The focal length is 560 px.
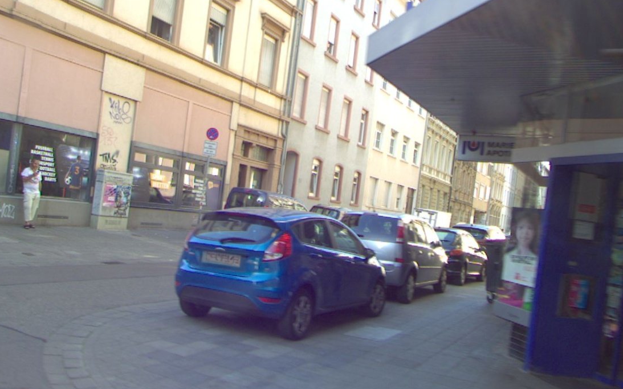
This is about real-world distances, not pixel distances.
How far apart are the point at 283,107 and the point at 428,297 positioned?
14.5 meters

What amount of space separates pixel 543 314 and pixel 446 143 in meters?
44.7

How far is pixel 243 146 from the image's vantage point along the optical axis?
23011 millimetres

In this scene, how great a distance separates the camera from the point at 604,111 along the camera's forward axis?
7023 mm

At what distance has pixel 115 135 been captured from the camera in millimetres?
16356

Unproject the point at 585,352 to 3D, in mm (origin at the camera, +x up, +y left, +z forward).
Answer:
(-1637, -2926, 6234)

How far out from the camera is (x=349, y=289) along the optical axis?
7.60 m

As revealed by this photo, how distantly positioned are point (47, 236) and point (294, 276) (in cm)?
895

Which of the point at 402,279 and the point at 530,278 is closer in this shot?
the point at 530,278

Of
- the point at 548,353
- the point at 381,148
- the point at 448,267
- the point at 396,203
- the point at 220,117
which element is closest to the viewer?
the point at 548,353

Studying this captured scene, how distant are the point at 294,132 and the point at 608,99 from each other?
65.3ft

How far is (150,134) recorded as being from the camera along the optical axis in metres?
17.6

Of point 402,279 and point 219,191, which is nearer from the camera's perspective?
point 402,279

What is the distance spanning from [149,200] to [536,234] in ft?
45.5

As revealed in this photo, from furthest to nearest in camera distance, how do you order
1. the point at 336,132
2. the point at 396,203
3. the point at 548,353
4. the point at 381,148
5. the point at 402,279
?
the point at 396,203 > the point at 381,148 > the point at 336,132 > the point at 402,279 > the point at 548,353

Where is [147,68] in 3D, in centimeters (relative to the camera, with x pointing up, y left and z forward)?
(374, 509, 1713)

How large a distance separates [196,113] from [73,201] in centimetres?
583

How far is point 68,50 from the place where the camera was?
14.5 metres

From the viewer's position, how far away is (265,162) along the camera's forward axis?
80.8 ft

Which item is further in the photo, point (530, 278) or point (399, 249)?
point (399, 249)

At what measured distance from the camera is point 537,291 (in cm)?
610

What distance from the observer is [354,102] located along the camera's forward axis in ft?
103

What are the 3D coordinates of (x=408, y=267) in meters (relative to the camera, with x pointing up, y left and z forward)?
(-1.27, -1.71, 10.19)
